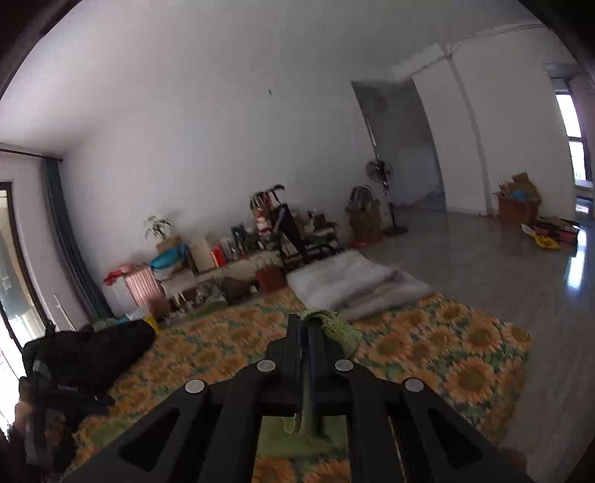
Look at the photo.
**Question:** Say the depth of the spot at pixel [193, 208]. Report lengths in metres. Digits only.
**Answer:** 2.33

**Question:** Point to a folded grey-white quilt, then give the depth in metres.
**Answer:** [357, 282], 0.39 m

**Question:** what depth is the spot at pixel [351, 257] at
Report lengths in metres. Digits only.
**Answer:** 0.49

